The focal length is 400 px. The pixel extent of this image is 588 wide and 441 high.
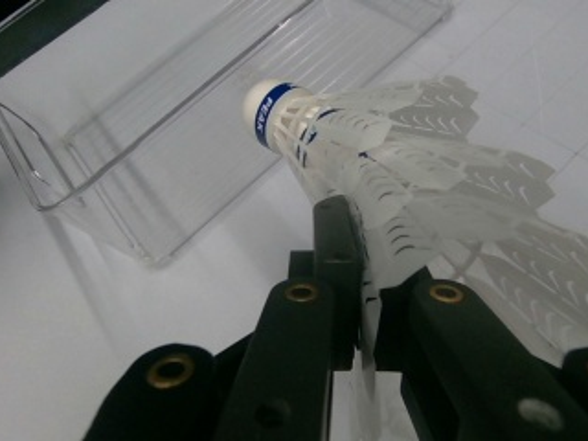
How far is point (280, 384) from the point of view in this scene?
0.172 feet

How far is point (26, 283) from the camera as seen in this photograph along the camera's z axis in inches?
10.12

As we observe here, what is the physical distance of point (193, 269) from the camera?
8.87 inches

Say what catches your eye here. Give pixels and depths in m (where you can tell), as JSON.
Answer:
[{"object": "shuttlecock", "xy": [390, 175], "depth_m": 0.109}, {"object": "bin", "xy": [158, 111]}]

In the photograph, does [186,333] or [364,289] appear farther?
[186,333]

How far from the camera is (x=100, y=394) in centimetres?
21.0

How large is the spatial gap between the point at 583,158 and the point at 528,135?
28mm

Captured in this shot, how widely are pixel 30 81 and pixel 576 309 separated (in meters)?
0.424

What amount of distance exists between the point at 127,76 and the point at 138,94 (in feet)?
0.090

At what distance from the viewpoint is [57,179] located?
11.37 inches

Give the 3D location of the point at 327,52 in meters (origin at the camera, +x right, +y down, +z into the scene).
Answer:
(0.023, -0.114, 0.268)

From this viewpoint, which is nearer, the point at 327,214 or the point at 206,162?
the point at 327,214

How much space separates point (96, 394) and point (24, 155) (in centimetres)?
12.4

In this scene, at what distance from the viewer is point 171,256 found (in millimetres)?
234

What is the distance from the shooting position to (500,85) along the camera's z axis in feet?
0.718

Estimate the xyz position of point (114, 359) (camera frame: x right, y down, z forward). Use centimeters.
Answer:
(-9.4, 7.3, 21.6)

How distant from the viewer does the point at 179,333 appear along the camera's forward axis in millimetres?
211
